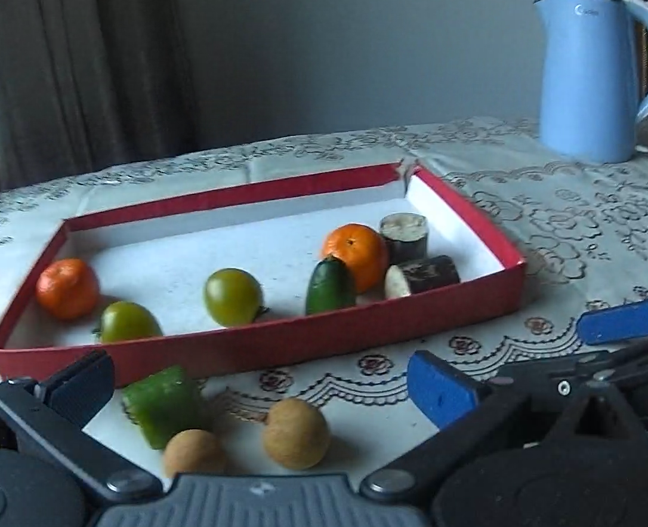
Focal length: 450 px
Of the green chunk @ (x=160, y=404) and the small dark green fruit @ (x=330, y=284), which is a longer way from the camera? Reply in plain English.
The small dark green fruit is farther.
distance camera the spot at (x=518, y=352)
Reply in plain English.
The spot at (x=518, y=352) sits about 23 cm away.
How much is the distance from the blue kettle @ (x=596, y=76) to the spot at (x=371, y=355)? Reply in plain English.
Looks like 50 cm.
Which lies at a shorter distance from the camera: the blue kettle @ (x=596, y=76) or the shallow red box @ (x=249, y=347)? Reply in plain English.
Should be the shallow red box.
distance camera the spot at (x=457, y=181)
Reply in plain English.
45 cm, roughly.
